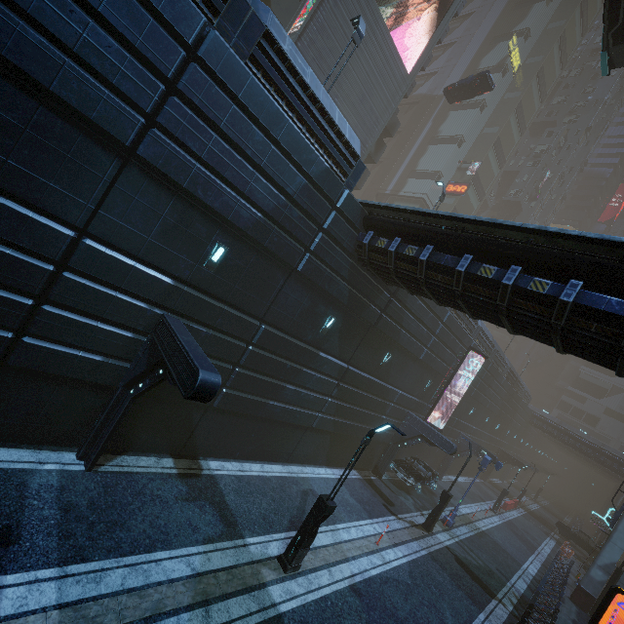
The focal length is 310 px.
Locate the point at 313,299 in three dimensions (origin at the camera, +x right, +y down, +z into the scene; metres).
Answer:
(0.06, -0.51, 12.93)

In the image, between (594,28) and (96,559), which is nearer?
(96,559)

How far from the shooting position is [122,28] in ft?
21.7

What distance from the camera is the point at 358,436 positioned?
61.7 ft

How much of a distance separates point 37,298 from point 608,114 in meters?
88.6

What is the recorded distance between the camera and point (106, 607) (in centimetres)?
633

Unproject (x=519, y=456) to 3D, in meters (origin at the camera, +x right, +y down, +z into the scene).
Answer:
(33.16, 23.17, 49.94)

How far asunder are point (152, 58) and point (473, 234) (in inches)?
386

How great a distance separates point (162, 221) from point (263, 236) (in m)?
3.06

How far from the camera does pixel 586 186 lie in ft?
251

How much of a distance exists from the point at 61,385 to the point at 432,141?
54.8m

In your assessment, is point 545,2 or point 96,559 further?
point 545,2

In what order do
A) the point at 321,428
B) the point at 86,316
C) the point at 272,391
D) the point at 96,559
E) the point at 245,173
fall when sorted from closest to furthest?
the point at 96,559
the point at 86,316
the point at 245,173
the point at 272,391
the point at 321,428

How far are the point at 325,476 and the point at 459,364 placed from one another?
41.9ft

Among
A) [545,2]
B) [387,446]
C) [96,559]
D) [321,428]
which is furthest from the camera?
[545,2]

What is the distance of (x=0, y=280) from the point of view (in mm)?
6941

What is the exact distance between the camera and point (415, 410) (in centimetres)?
2238

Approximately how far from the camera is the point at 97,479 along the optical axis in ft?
29.3

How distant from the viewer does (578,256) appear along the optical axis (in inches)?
291

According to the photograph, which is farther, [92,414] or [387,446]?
[387,446]

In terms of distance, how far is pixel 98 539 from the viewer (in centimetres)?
746

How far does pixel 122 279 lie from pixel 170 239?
1.67m

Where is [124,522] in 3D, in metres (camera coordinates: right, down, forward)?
(-4.94, 5.53, 8.22)
